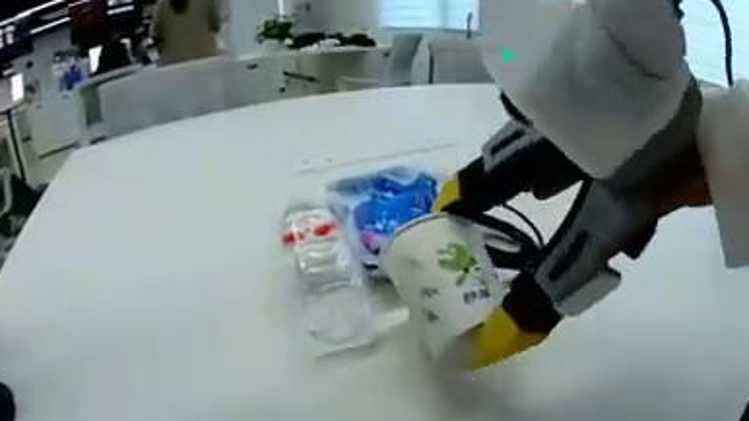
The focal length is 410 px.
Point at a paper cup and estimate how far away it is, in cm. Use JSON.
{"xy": [437, 262], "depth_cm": 23.9}
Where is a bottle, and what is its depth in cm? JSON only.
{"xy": [336, 313], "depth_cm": 31.3}
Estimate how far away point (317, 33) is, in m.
3.280
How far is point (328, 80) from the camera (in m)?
3.482
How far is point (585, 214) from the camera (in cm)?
16.7
